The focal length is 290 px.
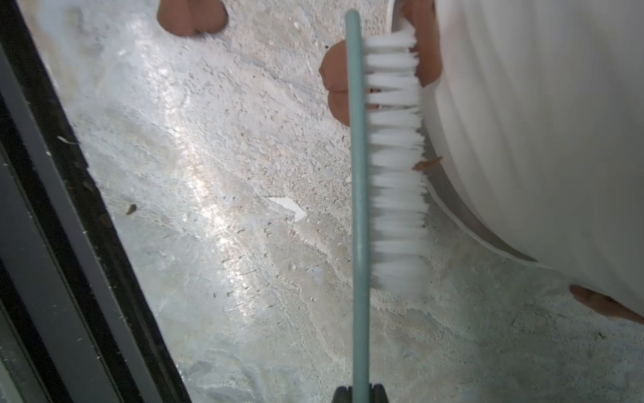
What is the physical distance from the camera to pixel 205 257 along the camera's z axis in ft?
0.521

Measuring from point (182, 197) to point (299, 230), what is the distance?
5.9 cm

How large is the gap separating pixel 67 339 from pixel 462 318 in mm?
224

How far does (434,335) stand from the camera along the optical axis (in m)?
0.186

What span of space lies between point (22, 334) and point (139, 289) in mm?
58

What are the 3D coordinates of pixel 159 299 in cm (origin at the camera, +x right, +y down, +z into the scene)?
(-8.5, 4.8, 16.6)

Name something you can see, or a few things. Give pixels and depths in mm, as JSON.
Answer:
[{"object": "teal scrub brush", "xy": [358, 197], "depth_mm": 81}]

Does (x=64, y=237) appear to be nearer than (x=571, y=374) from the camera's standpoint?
Yes

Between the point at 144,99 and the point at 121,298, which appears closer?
the point at 144,99

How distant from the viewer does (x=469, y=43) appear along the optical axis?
95 millimetres

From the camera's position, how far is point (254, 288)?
0.165m

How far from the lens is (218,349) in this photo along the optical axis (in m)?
0.176

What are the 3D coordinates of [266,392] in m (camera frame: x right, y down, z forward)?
(-0.033, 0.109, 0.188)

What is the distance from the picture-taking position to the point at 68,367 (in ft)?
0.561

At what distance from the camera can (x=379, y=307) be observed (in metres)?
0.180

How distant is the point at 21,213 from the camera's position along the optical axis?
147 millimetres

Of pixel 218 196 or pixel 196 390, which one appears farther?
pixel 196 390

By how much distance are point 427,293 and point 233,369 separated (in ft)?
0.409
